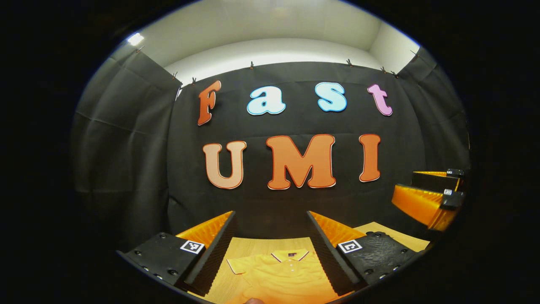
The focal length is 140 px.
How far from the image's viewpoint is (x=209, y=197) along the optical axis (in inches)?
30.66

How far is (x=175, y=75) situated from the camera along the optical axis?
3.368 feet

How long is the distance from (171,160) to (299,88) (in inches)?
42.72

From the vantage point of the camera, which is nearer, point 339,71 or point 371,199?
point 371,199

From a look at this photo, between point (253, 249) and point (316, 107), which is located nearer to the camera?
point (253, 249)

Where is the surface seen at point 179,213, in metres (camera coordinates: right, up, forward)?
(-0.636, -0.476, 0.706)

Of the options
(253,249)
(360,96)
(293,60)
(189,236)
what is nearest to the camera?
(189,236)

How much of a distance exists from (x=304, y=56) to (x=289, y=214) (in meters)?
1.452

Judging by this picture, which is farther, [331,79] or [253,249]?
[331,79]

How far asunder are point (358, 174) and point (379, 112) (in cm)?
52.9

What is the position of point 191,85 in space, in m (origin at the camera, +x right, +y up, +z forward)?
(-0.761, 0.760, 0.984)

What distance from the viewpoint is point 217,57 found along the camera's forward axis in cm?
102.6

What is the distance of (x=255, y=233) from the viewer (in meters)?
0.700

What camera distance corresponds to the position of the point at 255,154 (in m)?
0.769

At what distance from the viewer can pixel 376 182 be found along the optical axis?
645 mm

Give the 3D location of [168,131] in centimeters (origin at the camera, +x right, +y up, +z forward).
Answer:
(-81.6, 20.0, 84.1)

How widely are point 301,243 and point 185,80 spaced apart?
1884 millimetres

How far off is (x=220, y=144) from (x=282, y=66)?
2.745 ft

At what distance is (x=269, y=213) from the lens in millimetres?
710

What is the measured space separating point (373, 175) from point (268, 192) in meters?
0.666

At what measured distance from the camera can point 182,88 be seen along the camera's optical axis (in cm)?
98.5

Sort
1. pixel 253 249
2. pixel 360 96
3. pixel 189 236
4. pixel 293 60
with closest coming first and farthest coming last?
pixel 189 236 → pixel 253 249 → pixel 360 96 → pixel 293 60

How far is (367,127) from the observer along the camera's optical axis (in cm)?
68.2
